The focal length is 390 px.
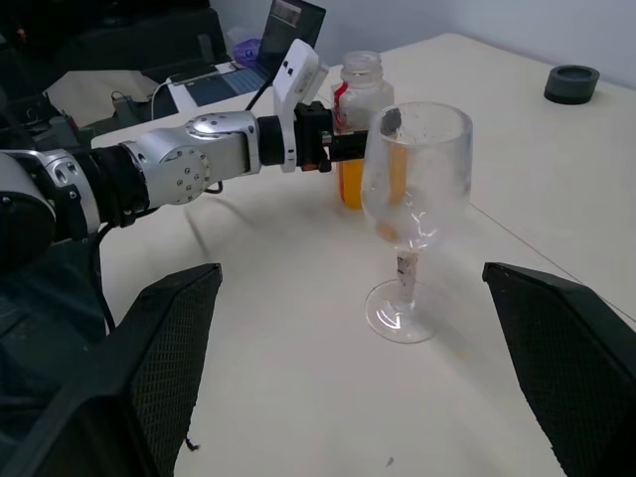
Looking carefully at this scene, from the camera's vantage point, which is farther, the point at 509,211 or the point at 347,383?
the point at 509,211

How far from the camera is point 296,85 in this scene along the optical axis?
344 millimetres

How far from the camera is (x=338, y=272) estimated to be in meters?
0.374

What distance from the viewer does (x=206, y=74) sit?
3.861 feet

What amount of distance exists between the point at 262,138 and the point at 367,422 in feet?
0.840

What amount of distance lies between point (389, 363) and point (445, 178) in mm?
154

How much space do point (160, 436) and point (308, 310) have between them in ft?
0.933

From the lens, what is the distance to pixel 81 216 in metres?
0.289

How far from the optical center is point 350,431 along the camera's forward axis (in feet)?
0.874

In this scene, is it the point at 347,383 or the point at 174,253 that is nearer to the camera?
the point at 347,383

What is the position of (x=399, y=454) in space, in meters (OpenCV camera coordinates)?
(0.057, 0.141, 0.252)

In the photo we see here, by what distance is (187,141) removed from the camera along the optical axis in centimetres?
33.2

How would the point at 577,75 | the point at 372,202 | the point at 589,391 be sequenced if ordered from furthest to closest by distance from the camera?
the point at 577,75
the point at 372,202
the point at 589,391

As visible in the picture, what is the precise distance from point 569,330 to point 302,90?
0.322 meters

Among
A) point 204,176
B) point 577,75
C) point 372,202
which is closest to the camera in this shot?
point 372,202

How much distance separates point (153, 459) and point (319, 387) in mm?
246

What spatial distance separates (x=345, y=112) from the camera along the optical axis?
37.3cm

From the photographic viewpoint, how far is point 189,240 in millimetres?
430

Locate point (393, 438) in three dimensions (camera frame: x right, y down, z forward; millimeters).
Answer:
(54, 135, 260)

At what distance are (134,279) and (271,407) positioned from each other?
0.665ft

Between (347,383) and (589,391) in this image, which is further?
(347,383)

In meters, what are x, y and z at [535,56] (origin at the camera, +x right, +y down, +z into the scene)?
(0.402, -0.329, 0.699)

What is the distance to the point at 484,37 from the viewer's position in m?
0.776
